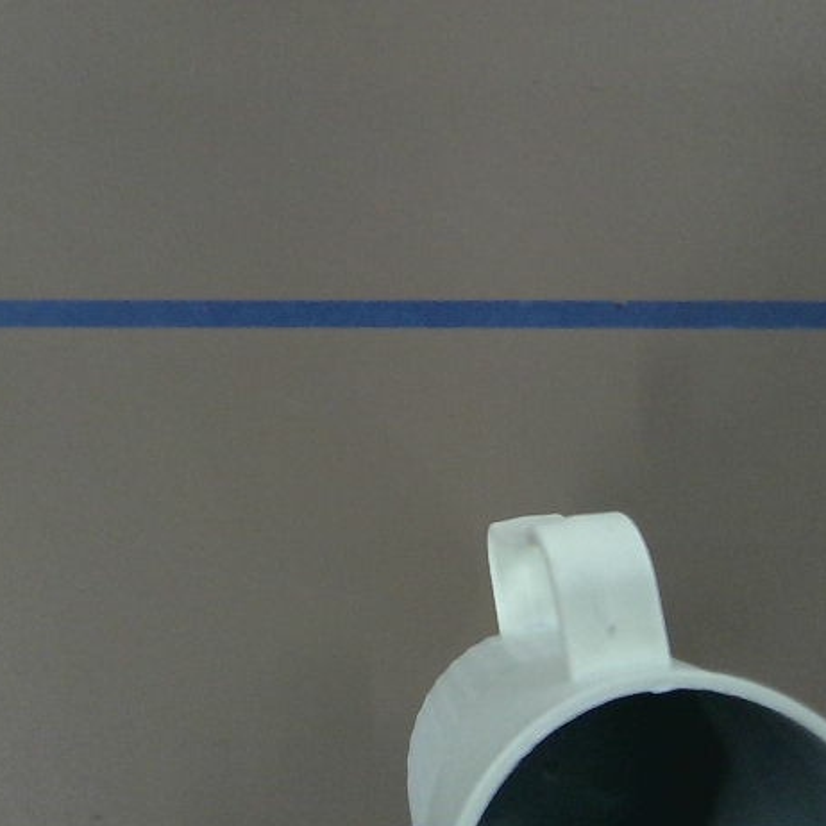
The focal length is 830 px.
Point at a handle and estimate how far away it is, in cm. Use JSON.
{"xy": [573, 580], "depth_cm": 19.3}
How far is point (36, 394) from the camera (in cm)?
29.5
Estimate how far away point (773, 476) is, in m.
0.290
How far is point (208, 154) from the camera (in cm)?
29.3
